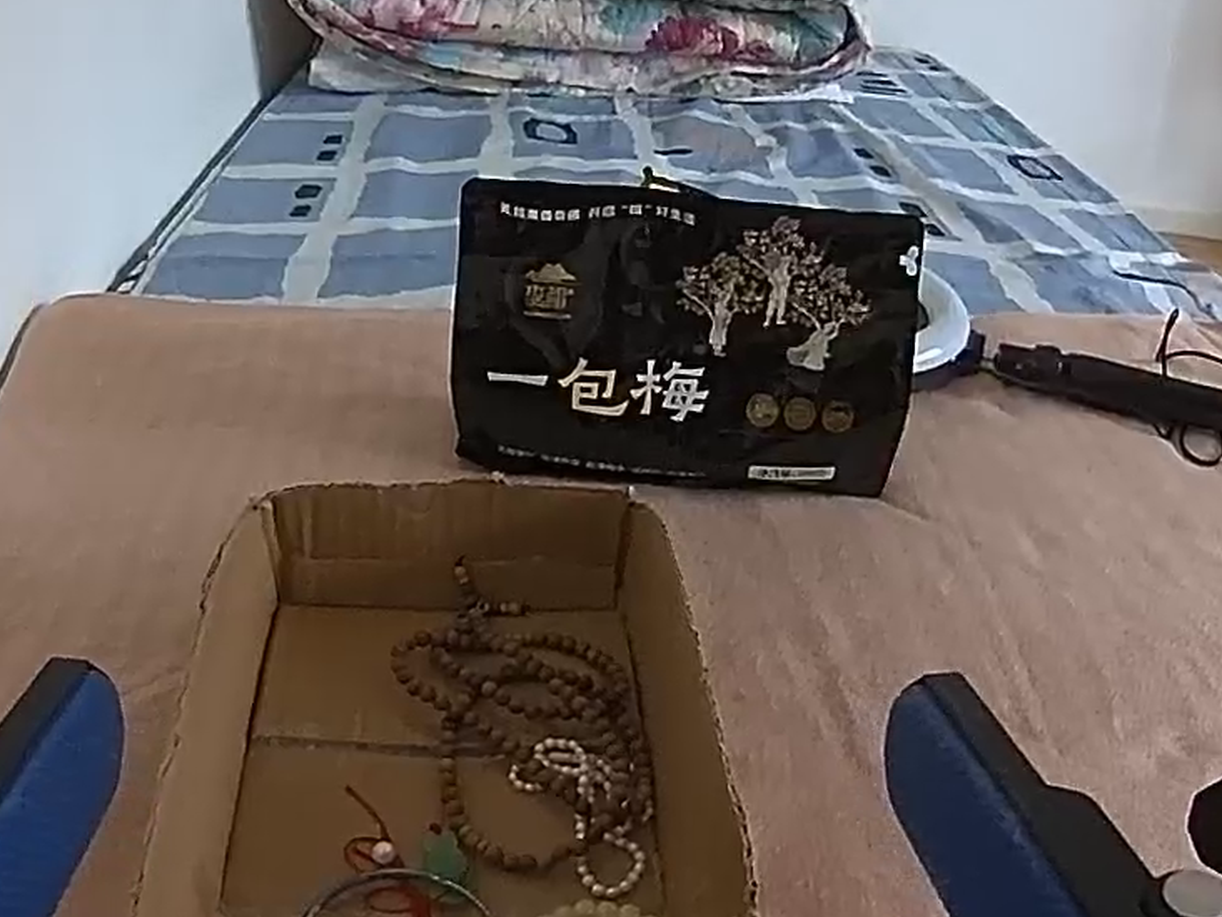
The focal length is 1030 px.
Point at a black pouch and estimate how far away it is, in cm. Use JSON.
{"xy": [683, 344], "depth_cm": 51.4}
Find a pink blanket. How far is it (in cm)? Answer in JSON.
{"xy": [1075, 612], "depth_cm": 44.4}
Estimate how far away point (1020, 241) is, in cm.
88.0
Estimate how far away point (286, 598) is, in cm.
44.6
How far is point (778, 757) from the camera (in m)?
0.382
